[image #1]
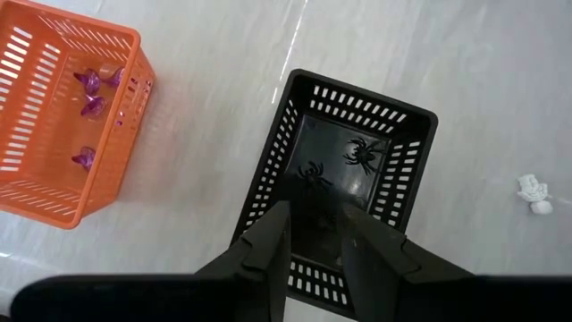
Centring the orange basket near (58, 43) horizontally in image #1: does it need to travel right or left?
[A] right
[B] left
[A] right
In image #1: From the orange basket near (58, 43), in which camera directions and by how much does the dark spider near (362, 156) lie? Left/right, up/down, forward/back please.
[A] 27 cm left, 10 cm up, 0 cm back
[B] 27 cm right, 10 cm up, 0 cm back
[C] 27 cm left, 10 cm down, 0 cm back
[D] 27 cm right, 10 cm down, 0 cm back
[D] 27 cm right, 10 cm down, 0 cm back
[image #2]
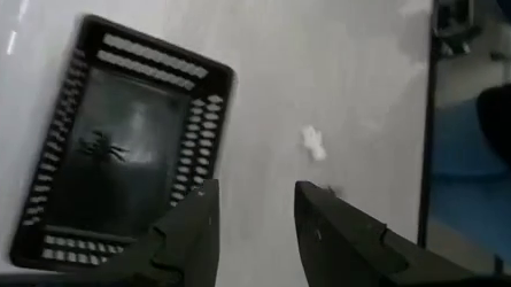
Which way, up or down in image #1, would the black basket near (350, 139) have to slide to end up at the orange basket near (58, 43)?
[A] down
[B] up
[B] up
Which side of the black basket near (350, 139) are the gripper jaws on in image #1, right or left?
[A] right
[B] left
[B] left
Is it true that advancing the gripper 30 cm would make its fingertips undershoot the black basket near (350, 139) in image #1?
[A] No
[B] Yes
[A] No
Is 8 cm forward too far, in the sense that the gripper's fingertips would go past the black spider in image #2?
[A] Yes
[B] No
[B] No
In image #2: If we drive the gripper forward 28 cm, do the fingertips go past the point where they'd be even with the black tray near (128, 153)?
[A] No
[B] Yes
[B] Yes
